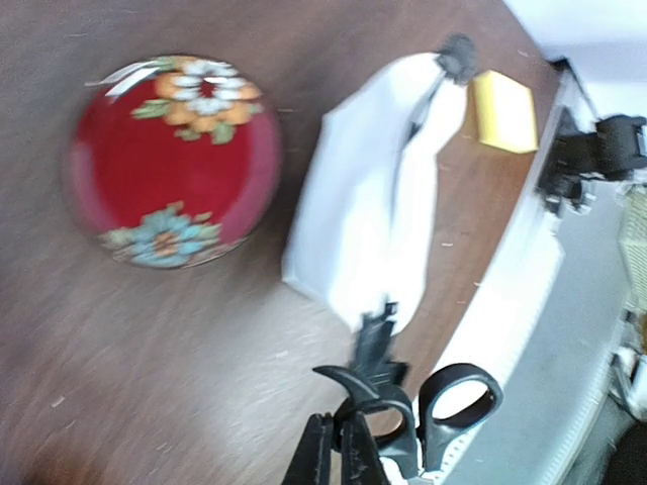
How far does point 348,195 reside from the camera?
7.28 inches

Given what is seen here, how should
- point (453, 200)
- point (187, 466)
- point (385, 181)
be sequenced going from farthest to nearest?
point (453, 200)
point (187, 466)
point (385, 181)

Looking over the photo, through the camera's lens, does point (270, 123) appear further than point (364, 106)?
Yes

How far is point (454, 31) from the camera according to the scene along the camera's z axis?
0.342m

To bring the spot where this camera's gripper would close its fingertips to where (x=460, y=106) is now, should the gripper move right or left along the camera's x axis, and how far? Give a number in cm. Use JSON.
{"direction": "right", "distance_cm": 9.1}

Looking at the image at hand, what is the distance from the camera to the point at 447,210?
33.5 centimetres

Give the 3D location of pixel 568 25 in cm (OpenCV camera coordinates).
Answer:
(39.2, -37.7, 38.5)

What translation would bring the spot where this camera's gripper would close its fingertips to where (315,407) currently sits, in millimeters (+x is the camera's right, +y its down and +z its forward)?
(-16, 85, 189)

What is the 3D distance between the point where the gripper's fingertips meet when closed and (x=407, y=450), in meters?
0.032

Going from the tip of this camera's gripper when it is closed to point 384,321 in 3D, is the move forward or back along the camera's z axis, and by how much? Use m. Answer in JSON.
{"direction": "forward", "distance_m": 0.093}

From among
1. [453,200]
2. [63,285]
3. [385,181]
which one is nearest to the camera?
[385,181]

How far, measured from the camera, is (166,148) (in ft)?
0.723

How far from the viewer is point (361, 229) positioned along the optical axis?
0.583ft

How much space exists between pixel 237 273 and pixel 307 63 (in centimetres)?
19.1

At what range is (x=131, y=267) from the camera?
0.719 feet

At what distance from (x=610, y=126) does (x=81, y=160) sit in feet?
1.808

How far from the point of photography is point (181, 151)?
0.225 m

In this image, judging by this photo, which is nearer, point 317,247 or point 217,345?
point 317,247

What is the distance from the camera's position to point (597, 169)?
0.358m

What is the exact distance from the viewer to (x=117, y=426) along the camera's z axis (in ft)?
0.695

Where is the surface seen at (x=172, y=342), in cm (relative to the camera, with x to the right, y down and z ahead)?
(-12.2, 6.8, 23.3)

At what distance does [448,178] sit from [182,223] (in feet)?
0.848

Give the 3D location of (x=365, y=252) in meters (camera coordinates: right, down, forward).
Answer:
(0.017, 0.000, 0.178)

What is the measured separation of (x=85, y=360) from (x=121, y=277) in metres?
0.073

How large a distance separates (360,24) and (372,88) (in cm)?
14.7

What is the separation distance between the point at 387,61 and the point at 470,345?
1.045ft
